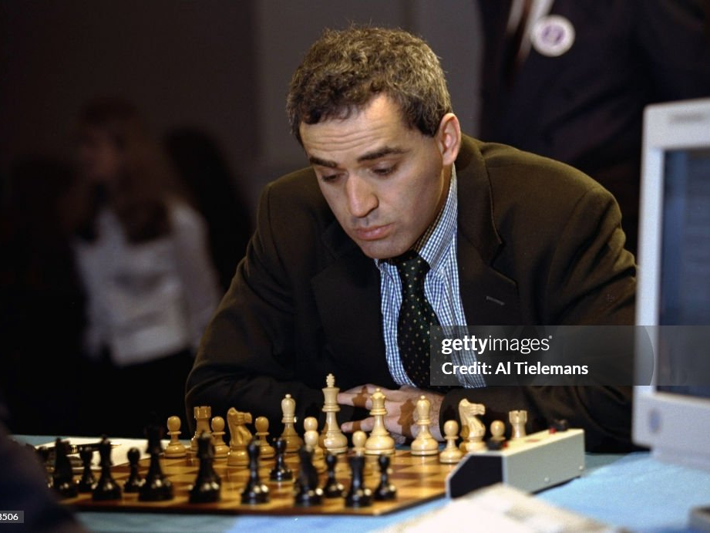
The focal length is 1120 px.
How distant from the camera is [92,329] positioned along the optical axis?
16.4ft

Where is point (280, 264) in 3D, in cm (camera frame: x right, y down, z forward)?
(-19, 0, 282)

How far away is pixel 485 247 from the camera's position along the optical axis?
2.63m

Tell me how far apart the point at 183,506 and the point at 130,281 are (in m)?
3.13

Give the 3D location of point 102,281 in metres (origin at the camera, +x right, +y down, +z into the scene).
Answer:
(-1.10, 0.06, 4.87)

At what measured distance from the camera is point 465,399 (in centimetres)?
228

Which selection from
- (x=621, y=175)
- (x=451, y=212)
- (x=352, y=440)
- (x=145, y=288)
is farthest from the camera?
(x=145, y=288)

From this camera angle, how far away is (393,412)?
2.40 meters

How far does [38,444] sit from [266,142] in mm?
2663

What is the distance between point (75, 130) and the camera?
16.8ft

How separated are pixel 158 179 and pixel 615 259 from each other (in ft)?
8.96

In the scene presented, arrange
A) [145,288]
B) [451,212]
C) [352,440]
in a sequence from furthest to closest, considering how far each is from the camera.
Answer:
[145,288] → [451,212] → [352,440]

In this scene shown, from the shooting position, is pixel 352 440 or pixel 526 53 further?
pixel 526 53

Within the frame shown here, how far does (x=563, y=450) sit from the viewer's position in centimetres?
184

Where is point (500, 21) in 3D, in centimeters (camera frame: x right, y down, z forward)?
(54, -91, 414)

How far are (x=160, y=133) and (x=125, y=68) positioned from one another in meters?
0.42

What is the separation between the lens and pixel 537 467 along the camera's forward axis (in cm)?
177

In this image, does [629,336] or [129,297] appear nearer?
[629,336]

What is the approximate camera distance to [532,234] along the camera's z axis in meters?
2.60

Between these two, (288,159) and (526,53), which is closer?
(526,53)

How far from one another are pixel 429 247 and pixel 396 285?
126mm

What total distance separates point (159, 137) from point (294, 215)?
2.25 meters

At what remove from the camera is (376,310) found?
271 centimetres
